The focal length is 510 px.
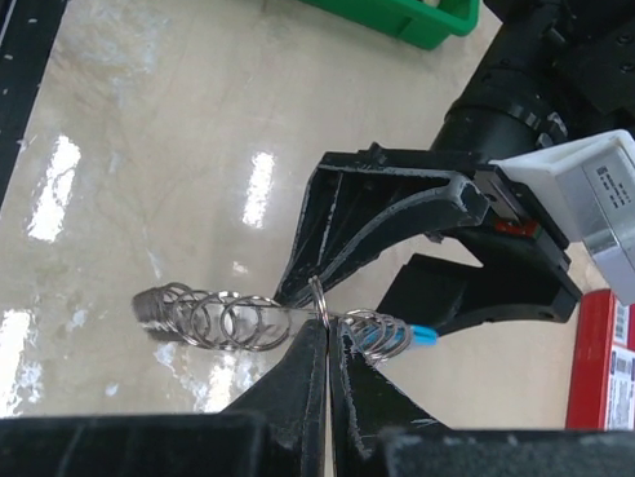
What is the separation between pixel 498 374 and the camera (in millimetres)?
494

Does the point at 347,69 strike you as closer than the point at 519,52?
No

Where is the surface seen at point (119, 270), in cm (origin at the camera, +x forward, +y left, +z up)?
(40.6, 15.7, -2.6)

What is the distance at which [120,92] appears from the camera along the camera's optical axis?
441 mm

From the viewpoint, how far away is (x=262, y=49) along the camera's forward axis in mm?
493

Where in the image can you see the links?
[214,318]

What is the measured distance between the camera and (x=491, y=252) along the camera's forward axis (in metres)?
0.248

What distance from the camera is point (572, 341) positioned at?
531 millimetres

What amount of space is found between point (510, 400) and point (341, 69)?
0.371 metres

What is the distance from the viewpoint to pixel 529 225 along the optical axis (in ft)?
0.707

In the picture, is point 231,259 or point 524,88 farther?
point 231,259

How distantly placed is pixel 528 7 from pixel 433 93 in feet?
0.966

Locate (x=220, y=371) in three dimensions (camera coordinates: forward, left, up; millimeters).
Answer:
(412, 80, -109)

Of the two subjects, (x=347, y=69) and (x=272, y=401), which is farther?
(x=347, y=69)

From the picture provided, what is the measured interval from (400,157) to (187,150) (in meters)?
0.268

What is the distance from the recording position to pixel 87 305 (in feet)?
1.290

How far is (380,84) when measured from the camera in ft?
1.730

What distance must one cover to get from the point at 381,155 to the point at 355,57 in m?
0.325
